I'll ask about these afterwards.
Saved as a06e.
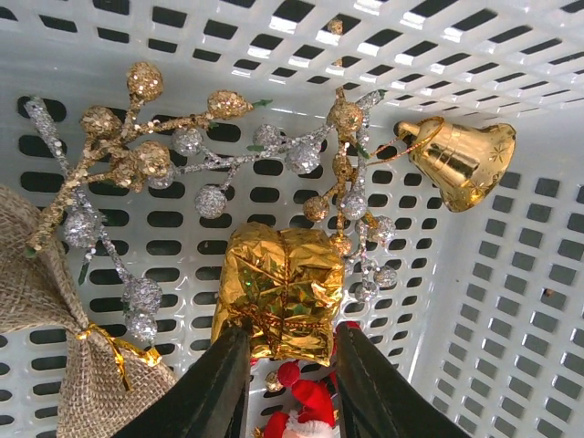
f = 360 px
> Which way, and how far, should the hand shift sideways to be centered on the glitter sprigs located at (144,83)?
Left 3.8cm
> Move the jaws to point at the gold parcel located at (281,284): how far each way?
Left 0.4cm; up 1.3cm
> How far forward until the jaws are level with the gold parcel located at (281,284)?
1.0cm
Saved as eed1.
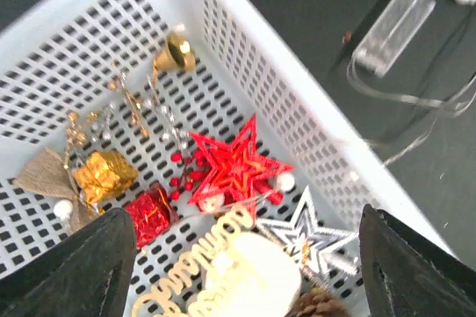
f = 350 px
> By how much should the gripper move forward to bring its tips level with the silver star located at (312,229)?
14.4cm
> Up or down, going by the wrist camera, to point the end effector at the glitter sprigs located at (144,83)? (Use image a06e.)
Up
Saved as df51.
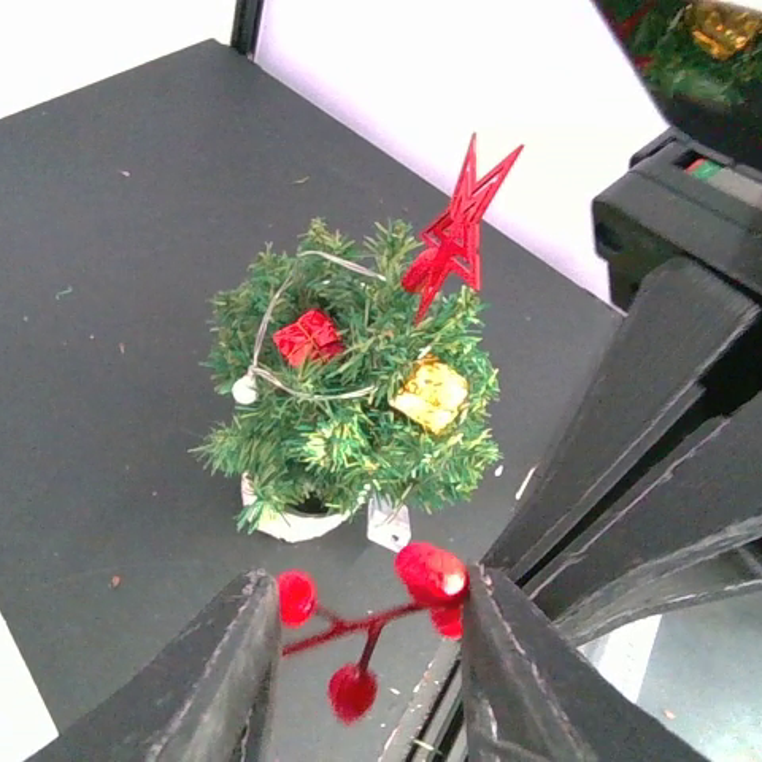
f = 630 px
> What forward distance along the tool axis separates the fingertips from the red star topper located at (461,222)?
20.4cm
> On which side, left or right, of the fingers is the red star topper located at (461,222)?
Right
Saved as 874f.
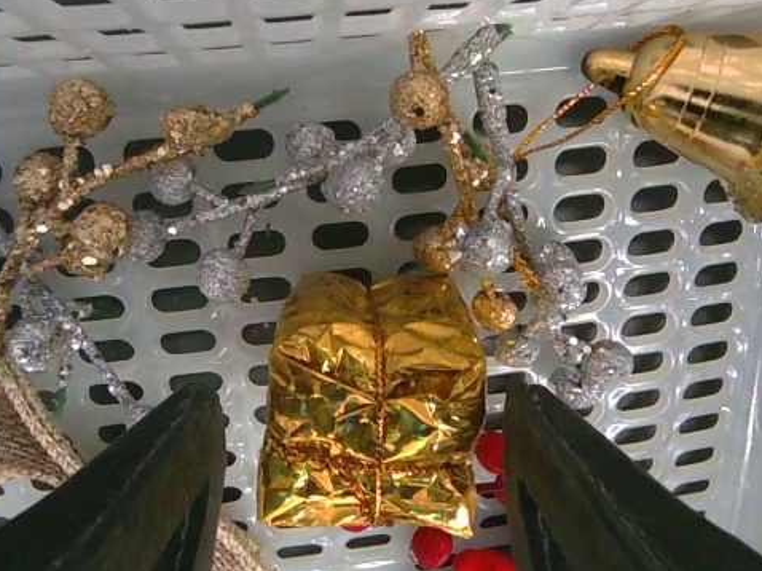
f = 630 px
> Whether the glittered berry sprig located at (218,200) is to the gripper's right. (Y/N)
N
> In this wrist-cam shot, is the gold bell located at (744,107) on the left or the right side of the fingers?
Right
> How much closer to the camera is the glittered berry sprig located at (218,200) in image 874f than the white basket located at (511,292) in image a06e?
4.5cm
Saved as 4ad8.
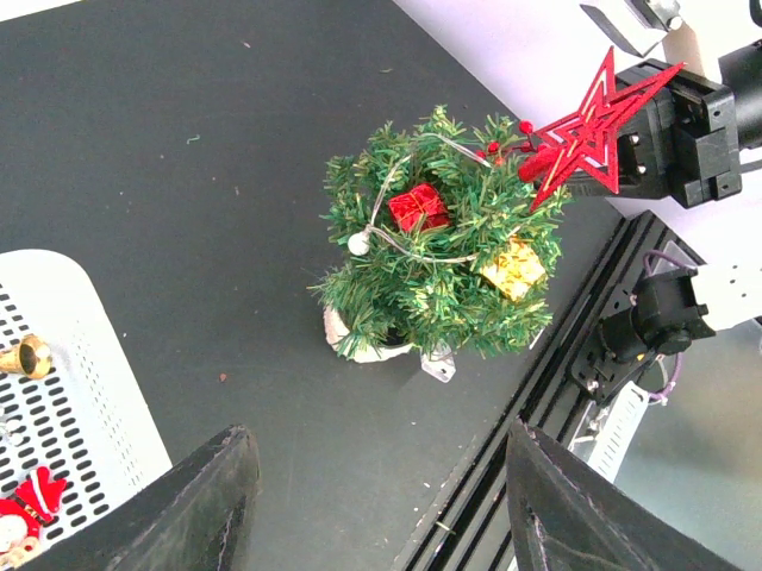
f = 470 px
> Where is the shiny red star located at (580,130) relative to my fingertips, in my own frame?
Right 9.4cm; up 4.3cm; forward 16.9cm
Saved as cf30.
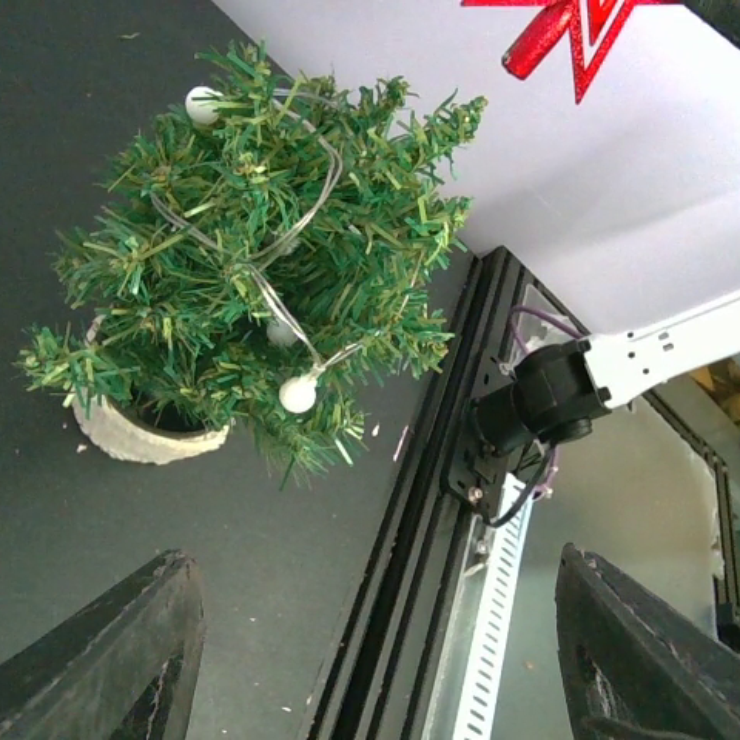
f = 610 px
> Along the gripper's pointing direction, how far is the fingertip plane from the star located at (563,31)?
16.4cm
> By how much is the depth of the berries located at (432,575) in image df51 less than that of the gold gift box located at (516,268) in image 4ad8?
21.5cm
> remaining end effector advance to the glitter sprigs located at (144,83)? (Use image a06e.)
2.2cm
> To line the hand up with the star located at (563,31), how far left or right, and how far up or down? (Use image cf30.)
Right 5.9cm; up 8.8cm
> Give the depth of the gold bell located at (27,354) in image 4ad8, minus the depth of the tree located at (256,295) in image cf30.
14.2cm
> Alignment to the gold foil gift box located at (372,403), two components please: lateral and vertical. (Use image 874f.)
Right 0.1cm; up 0.5cm
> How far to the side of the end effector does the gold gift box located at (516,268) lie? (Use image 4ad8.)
Right 8.6cm
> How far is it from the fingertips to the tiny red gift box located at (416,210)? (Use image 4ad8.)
23.8cm
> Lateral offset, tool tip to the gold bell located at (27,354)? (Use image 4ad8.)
Left 28.9cm
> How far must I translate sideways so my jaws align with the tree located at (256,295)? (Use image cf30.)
Left 4.9cm
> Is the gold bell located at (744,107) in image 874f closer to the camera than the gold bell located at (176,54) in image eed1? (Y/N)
Y
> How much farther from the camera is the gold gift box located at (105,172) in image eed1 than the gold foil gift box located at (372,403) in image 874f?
18.6cm
